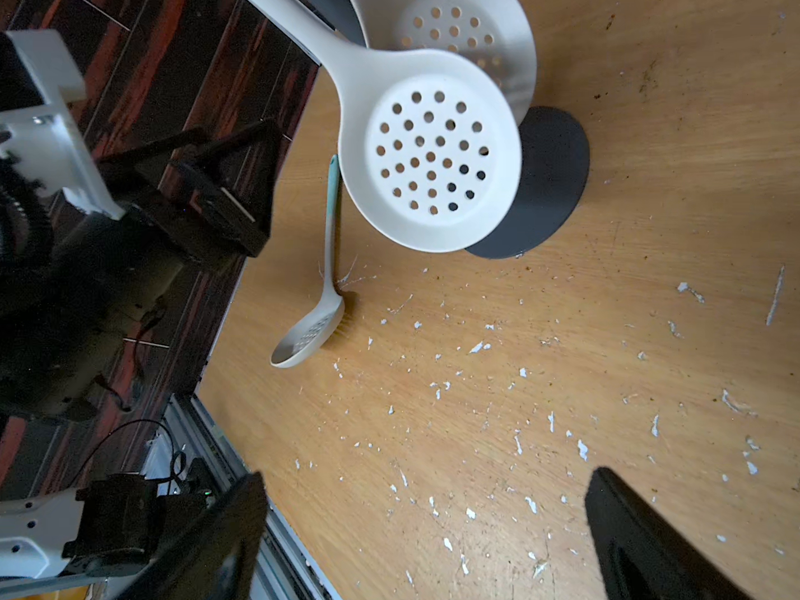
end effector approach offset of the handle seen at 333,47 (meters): 0.155
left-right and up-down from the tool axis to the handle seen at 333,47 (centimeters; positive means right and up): -4.4, 10.0
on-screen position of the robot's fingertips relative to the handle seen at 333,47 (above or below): below
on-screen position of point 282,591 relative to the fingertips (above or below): below
